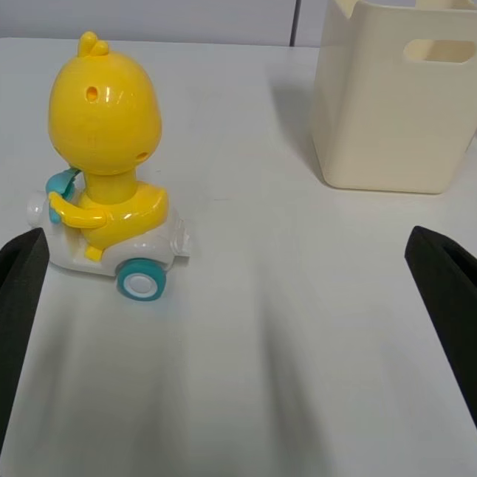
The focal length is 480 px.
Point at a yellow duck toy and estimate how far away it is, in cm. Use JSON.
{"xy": [103, 101], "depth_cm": 19.9}
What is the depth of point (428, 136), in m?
0.309
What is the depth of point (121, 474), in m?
0.185
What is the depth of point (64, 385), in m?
0.214
